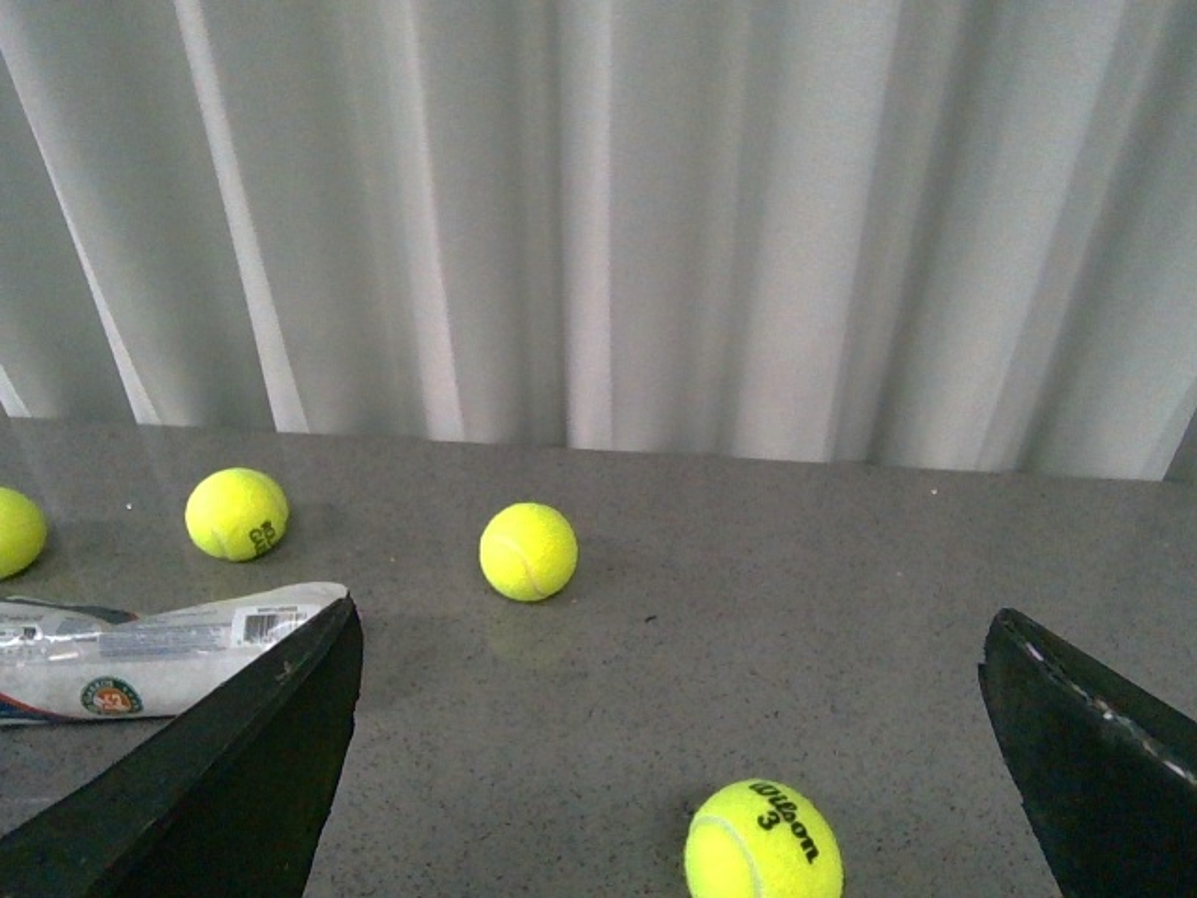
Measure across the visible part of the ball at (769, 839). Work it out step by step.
Real span ~ 6.3 cm
Edge pixels: (689, 839), (835, 839)
Span in the image = 835 - 689 = 146 px
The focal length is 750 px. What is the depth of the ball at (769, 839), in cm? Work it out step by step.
Depth = focal length * real span / span in the image = 750 * 6.3 / 146 = 32.4 cm
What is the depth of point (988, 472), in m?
0.697
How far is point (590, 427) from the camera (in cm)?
71.2
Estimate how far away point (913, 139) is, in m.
0.579
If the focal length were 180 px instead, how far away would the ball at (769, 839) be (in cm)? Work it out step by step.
Depth = focal length * real span / span in the image = 180 * 6.3 / 146 = 7.8 cm
